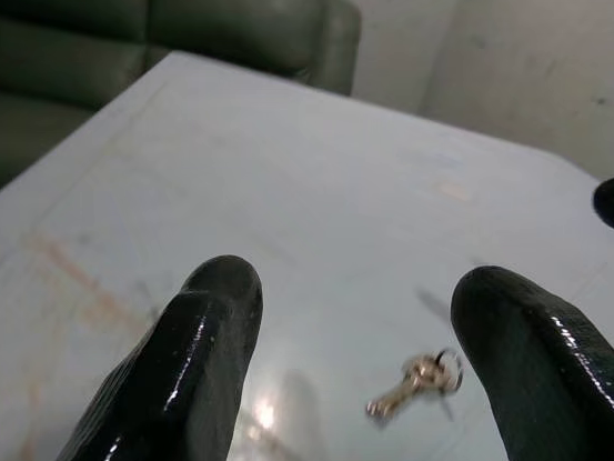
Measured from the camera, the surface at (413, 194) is 47.5 centimeters away.
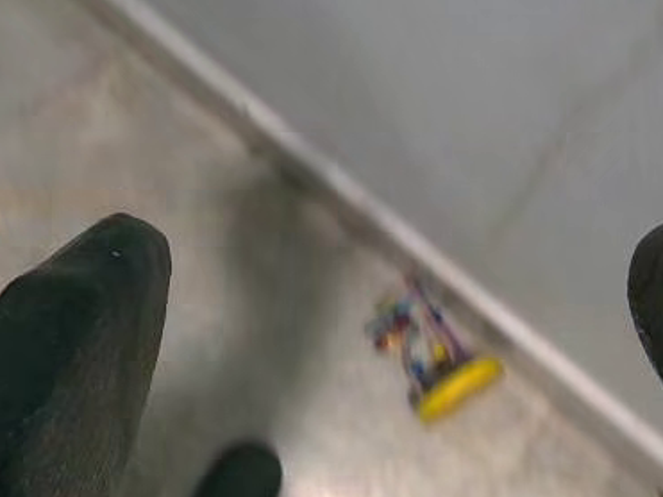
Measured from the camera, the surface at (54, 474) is 6.5 centimeters away.
